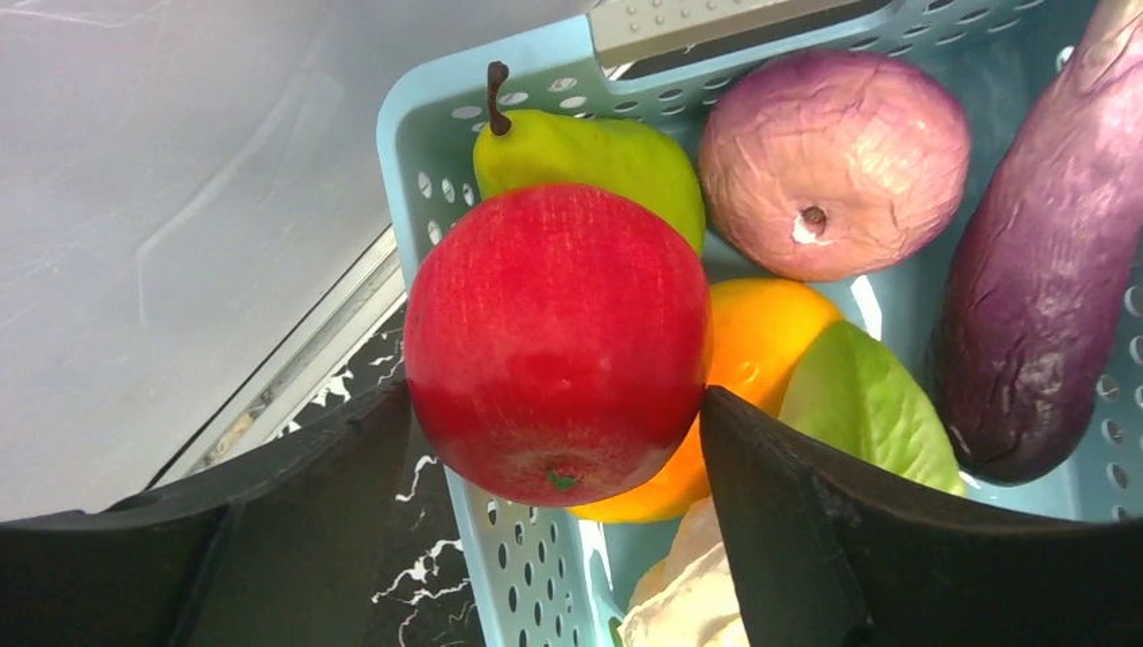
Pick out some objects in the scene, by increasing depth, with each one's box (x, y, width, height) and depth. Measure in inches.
1. purple eggplant: [933, 0, 210, 484]; 6.1 in
2. green leaf: [779, 321, 187, 175]; 6.5 in
3. green pear: [473, 61, 233, 194]; 6.7 in
4. orange fruit: [567, 278, 277, 245]; 7.2 in
5. light blue plastic basket: [377, 0, 766, 647]; 8.3 in

